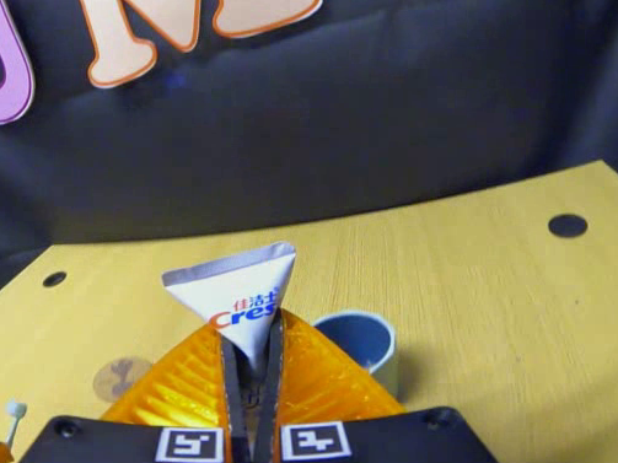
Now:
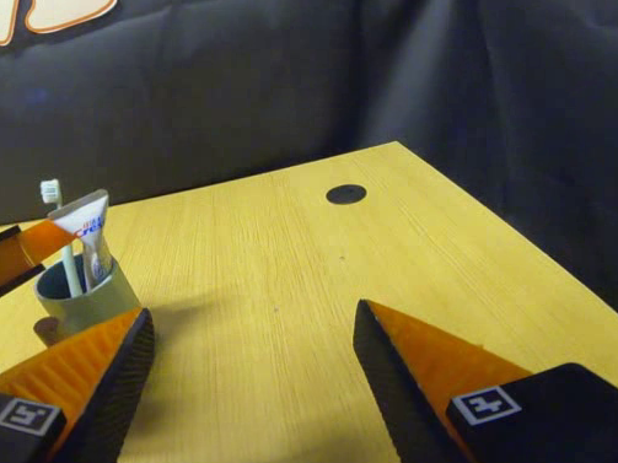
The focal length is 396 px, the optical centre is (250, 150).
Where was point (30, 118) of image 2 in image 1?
[223, 131]
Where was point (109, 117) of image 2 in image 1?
[318, 131]
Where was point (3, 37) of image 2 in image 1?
[185, 41]
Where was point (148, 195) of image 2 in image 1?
[347, 213]
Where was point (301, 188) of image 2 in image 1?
[519, 215]
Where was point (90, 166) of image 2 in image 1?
[288, 182]
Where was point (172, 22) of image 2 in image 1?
[388, 28]
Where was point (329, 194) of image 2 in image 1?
[551, 225]
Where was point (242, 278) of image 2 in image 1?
[482, 324]
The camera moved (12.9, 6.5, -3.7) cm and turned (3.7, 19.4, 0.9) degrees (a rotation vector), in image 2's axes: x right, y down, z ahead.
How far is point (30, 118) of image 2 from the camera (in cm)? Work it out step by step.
In image 1: (223, 131)
Lens distortion: too large to triangulate
Depth ≈ 57.6 cm
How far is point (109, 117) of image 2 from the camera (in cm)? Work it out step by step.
In image 1: (318, 131)
Lens distortion: too large to triangulate
Depth ≈ 59.9 cm
